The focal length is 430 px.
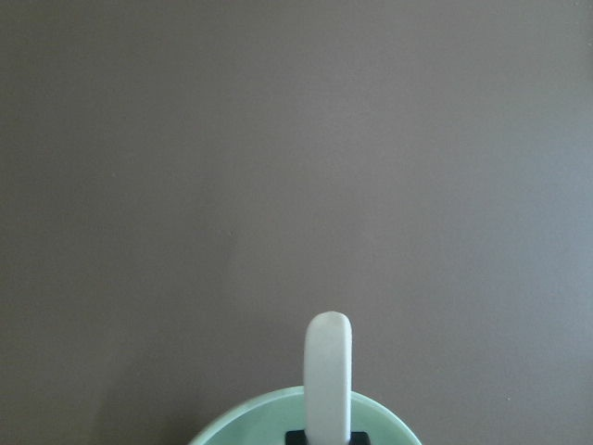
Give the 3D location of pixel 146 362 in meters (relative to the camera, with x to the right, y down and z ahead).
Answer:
(-0.074, 0.068, 0.213)

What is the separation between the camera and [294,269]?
24.8 cm

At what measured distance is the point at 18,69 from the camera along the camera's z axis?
8.65 inches

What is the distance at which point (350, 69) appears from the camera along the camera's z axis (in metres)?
0.287

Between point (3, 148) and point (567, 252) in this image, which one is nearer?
point (3, 148)

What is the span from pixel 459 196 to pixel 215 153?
0.167 m

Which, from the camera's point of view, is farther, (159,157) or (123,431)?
(159,157)

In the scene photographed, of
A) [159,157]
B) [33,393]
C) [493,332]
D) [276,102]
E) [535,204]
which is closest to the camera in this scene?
[33,393]

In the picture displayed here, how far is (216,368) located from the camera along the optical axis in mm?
223

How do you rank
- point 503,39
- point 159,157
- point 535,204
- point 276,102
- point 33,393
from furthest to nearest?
point 503,39 > point 535,204 > point 276,102 > point 159,157 > point 33,393

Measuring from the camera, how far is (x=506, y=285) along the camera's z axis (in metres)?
0.296

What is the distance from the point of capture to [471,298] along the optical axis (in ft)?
0.931

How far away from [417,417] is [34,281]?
22.0cm

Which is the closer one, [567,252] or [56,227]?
[56,227]

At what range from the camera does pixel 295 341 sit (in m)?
0.239

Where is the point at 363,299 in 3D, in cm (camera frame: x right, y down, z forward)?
(4.0, 4.5, 25.8)

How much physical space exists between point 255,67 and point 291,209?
0.298ft

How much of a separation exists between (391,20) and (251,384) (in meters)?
0.259

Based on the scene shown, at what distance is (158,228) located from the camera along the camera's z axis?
0.746ft

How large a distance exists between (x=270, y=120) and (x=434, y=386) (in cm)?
19.0

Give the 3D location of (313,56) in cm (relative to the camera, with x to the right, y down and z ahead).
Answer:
(1.1, -11.0, 28.0)

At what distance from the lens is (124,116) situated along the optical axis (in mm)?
233

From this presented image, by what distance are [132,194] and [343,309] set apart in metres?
0.134
